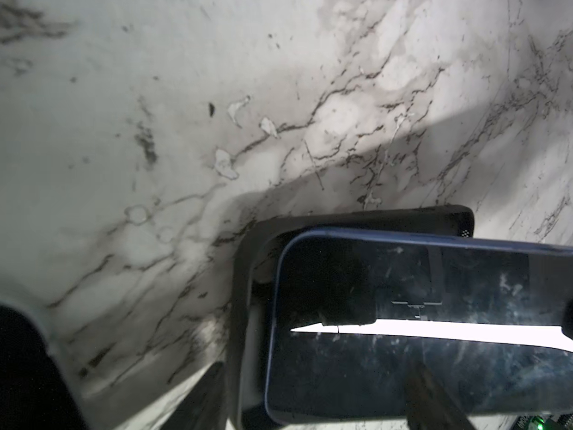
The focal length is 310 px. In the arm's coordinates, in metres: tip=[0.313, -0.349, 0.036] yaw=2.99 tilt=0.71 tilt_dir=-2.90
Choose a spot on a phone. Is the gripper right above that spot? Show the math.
Phone: pixel (383, 301)
Spot straight below the gripper: (293, 365)
Gap right in the picture ≈ 0.030 m
Gap up in the picture ≈ 0.016 m
Picture right, in the arm's axes = (cos(yaw), sin(yaw)) = (cos(2.99), sin(2.99)) = (-0.989, 0.151)
Picture up, in the arm's axes = (-sin(yaw), cos(yaw)) = (-0.151, -0.989)
Move = gap right × picture right + gap up × picture up = 0.030 × (-0.989, 0.151) + 0.016 × (-0.151, -0.989) = (-0.032, -0.011) m
Target = tip + move = (0.313, -0.349) + (-0.032, -0.011) = (0.281, -0.360) m
Distance to move = √((-0.032)² + (-0.011)²) = 0.034 m
Lined up (within 0.02 m)? 0.034 ≥ 0.02, so no
